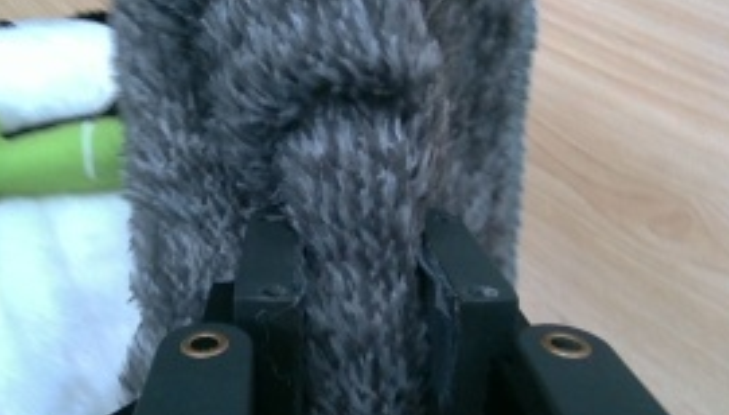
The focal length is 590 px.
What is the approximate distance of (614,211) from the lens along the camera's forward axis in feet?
0.764

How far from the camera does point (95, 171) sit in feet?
0.565

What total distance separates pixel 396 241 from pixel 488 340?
1.9 cm

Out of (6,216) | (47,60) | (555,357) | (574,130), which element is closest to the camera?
(555,357)

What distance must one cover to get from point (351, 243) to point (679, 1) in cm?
27.2

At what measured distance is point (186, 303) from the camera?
92 mm

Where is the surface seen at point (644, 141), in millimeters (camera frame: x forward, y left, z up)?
(249, -112, 27)

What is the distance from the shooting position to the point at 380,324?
8.4 centimetres

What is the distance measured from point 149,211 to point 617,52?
244mm

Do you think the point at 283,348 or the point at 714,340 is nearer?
the point at 283,348

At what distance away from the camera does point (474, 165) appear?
0.116 m

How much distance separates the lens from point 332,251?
86 mm

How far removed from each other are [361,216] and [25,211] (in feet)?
0.428

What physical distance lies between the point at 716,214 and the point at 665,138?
37 mm

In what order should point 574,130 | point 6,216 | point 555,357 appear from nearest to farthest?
1. point 555,357
2. point 6,216
3. point 574,130

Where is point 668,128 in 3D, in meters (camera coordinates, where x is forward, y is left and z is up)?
(0.251, -0.122, 0.032)

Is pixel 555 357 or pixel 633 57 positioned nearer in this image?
pixel 555 357

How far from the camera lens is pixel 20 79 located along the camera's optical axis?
181 mm

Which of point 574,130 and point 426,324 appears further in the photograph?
point 574,130

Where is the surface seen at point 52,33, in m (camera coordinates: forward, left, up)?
(0.196, 0.110, 0.061)

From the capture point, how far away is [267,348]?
0.239 feet

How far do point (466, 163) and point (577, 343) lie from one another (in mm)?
49

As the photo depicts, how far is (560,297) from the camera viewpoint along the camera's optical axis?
21.6 centimetres
